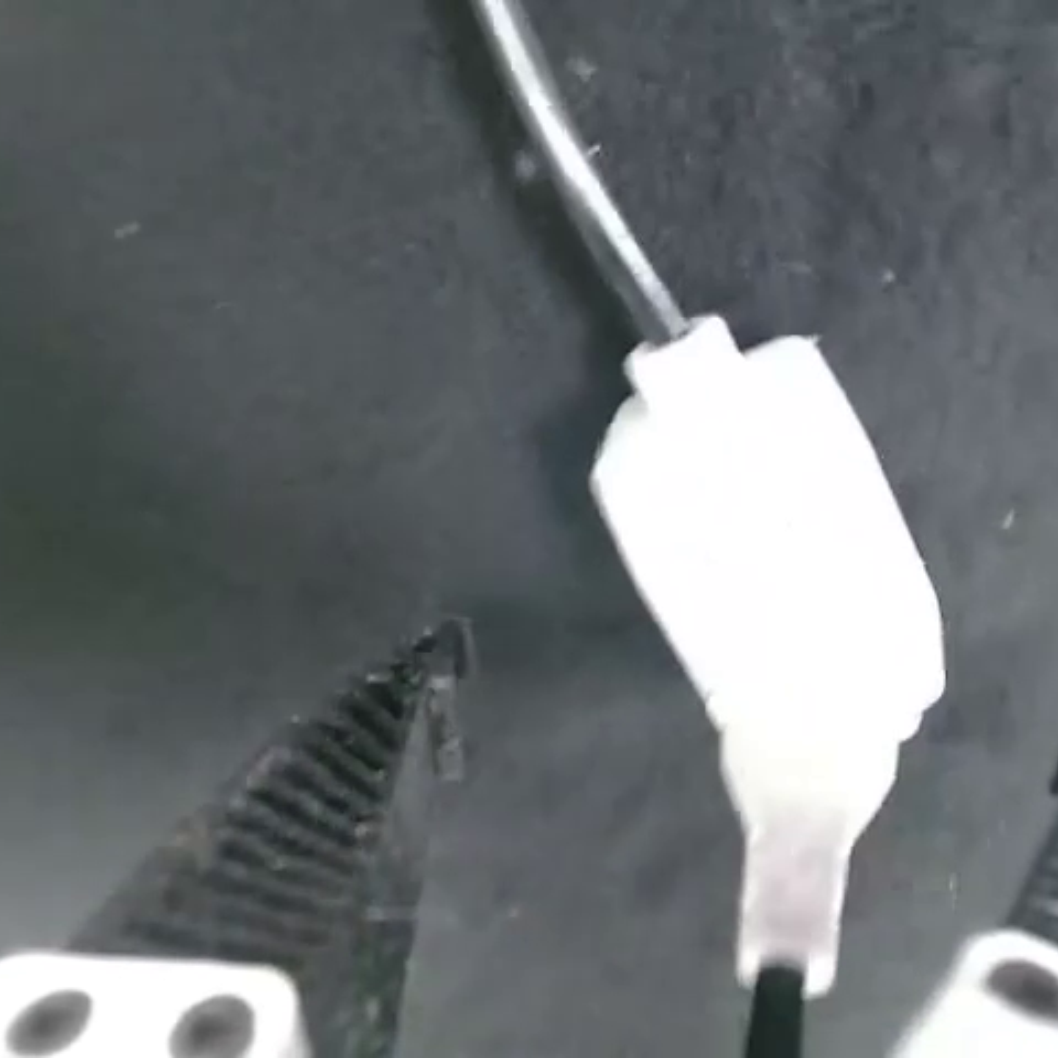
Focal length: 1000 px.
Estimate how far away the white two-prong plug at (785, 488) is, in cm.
12.7
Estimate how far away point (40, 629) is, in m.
0.162
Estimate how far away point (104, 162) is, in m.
0.126
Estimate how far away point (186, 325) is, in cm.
13.6
